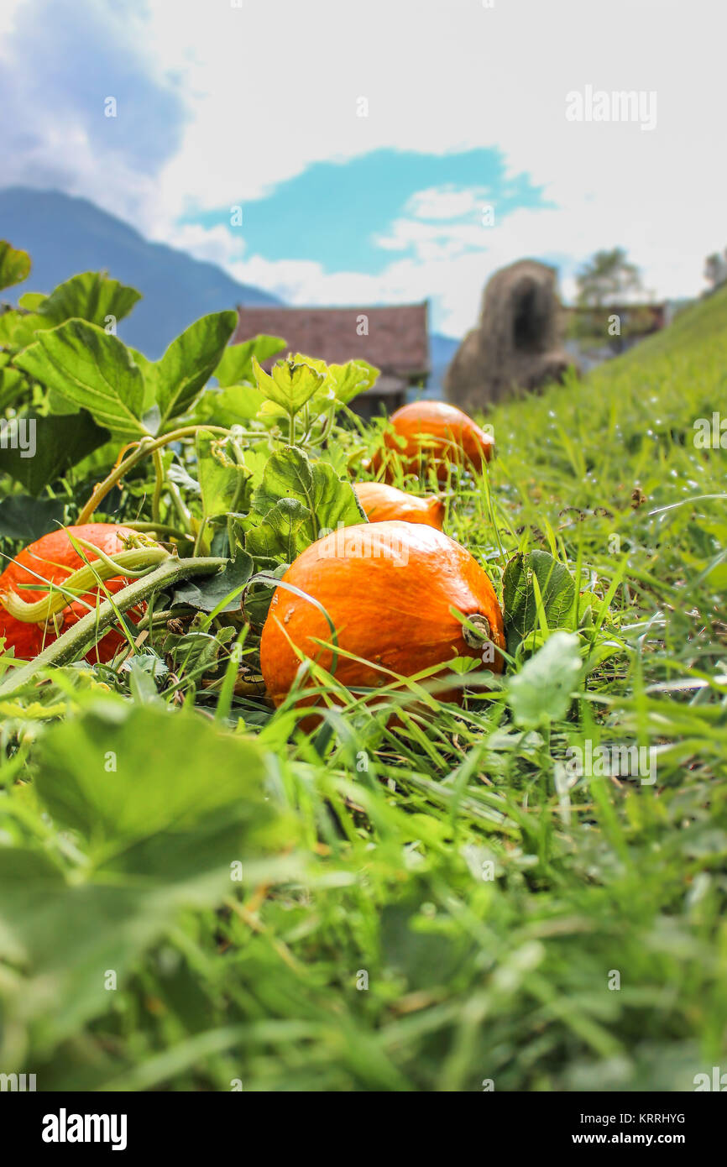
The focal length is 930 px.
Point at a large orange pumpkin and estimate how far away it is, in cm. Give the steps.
Position in the image: (379, 607)
Edges: (263, 630), (491, 586)
Size in pixels = sqrt((491 - 263)^2 + (630 - 586)^2) = 232 px
Physical size: about 18.4 cm
Distance = focal length * physical size / size in pixels = 930 * 18.4 / 232 = 73.8 cm
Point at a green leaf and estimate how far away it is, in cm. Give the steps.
Position in the image: (141, 771)
Edges: (36, 778), (263, 766)
Size in pixels = sqrt((263 - 36)^2 + (778 - 766)^2) = 227 px
Physical size: about 11.2 cm
Distance = focal length * physical size / size in pixels = 930 * 11.2 / 227 = 45.9 cm
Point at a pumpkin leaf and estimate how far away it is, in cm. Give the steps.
Position in the image: (90, 374)
Edges: (39, 335), (149, 431)
Size in pixels = sqrt((149 - 39)^2 + (431 - 335)^2) = 146 px
Physical size: about 16.5 cm
Distance = focal length * physical size / size in pixels = 930 * 16.5 / 146 = 105.1 cm
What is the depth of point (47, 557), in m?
0.918
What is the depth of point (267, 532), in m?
0.860
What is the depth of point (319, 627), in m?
0.724
